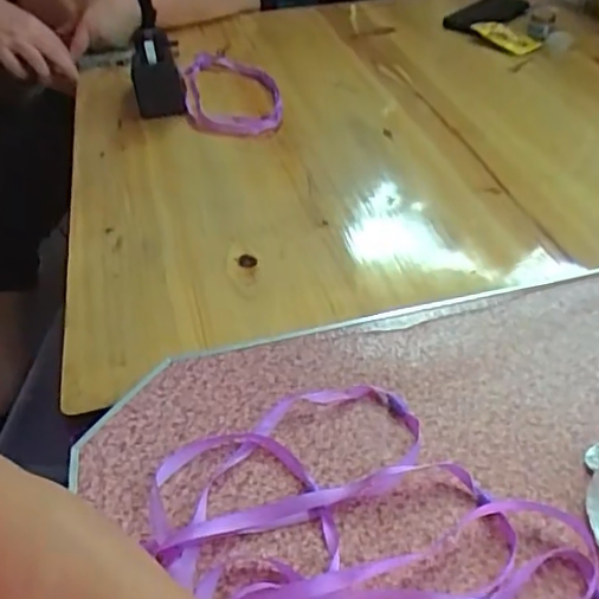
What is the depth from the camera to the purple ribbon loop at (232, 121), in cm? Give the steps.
Opposite edges: (185, 95), (281, 95)
Actual span parallel to the image plane ≈ 14.2 cm
Span in the image = 281 - 185 = 96 px
Focal length ≈ 670 px
Distance from the camera = focal length * actual span / span in the image = 670 * 14.2 / 96 = 99.1 cm
